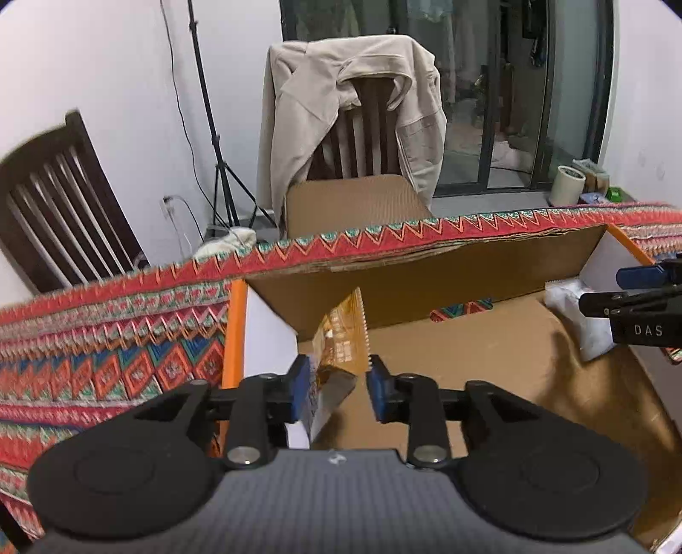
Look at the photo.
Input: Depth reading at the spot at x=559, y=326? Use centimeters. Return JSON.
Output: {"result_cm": 21.6}
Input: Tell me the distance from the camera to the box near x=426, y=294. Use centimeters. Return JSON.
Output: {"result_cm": 22.6}
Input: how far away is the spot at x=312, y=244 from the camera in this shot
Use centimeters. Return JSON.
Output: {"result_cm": 32.3}
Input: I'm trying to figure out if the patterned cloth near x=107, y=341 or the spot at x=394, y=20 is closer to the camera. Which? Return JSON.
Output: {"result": "patterned cloth near x=107, y=341"}
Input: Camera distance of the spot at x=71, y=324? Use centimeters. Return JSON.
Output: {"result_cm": 26.0}
